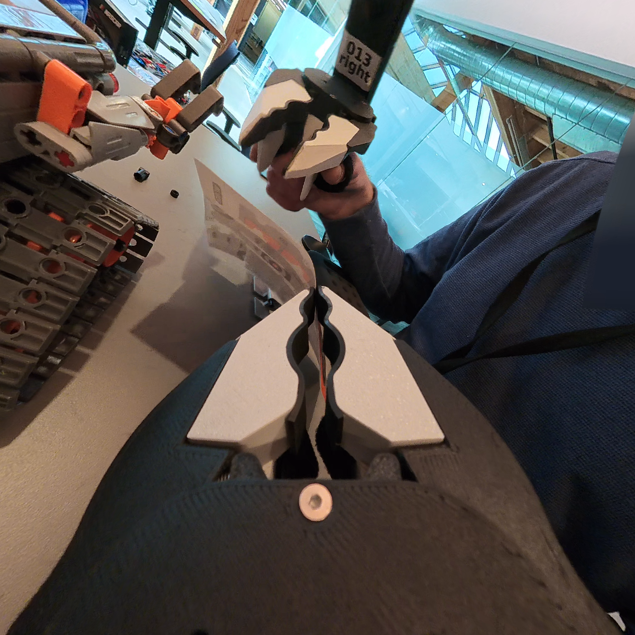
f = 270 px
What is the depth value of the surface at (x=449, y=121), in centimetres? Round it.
About 265 cm
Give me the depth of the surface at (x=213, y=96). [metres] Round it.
About 0.16 m
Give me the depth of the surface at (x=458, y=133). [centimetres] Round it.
About 281 cm
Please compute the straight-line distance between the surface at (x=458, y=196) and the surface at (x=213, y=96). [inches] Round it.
About 124 in
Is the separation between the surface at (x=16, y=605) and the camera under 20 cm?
Yep
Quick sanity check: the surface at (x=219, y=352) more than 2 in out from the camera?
Yep
